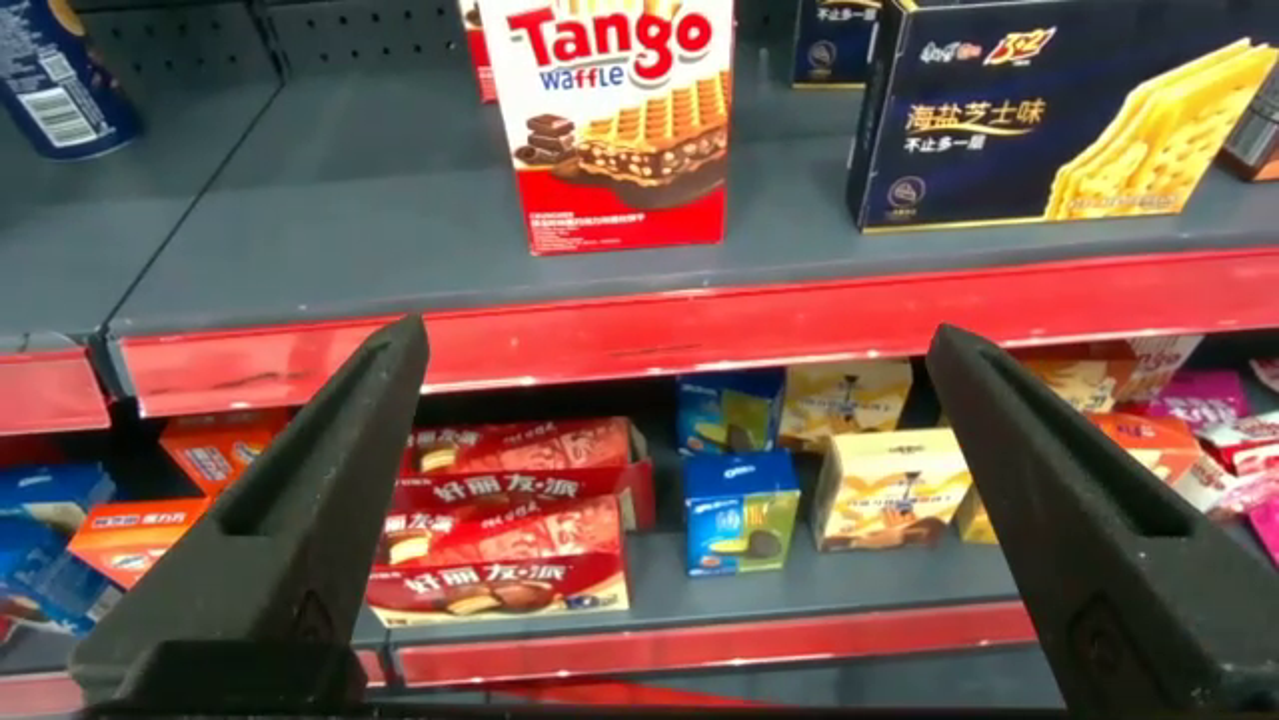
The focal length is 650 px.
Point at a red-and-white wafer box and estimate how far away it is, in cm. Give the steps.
Pixel: (610, 113)
Edges: (506, 128), (730, 128)
Size in pixels = 730 - 506 = 224 px
Physical size ≈ 8.9 cm
Depth = focal length * physical size / size in pixels = 650 * 8.9 / 224 = 25.8 cm
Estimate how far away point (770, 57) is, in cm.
45.2
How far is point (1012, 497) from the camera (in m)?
0.097
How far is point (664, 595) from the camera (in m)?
0.567
